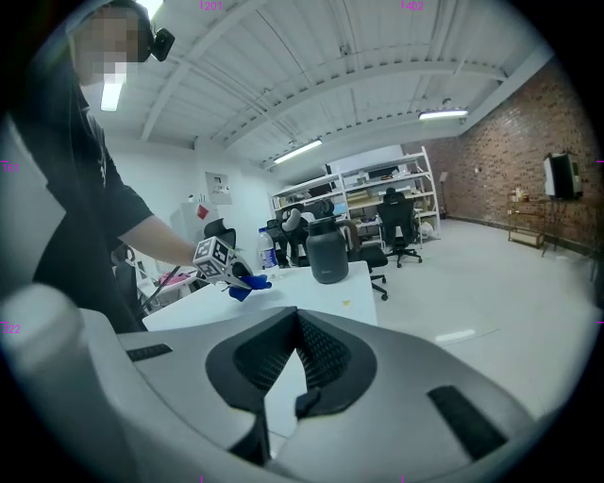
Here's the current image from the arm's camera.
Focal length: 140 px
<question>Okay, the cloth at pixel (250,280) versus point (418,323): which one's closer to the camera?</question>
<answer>The cloth at pixel (250,280)</answer>
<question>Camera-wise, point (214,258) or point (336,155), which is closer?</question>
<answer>Point (214,258)</answer>
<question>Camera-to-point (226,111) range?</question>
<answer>Approximately 1.67 meters</answer>
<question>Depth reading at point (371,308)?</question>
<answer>Approximately 0.30 meters</answer>
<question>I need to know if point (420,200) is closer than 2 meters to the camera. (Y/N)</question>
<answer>N</answer>
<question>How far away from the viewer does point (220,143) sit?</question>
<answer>Approximately 2.33 meters</answer>
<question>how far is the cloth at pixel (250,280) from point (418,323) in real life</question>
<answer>Approximately 1.35 meters</answer>
